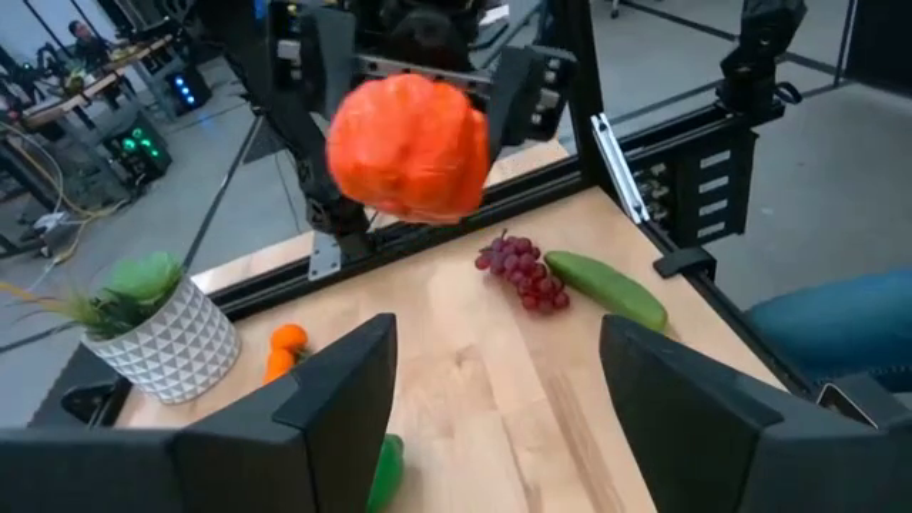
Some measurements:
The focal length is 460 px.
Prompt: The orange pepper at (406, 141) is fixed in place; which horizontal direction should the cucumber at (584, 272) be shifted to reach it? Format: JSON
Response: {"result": "left"}

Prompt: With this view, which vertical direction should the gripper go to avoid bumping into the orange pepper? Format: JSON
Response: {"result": "down"}

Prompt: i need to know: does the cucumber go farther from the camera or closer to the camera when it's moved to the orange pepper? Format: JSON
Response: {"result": "closer"}

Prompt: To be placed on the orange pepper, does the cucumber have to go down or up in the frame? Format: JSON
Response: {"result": "up"}

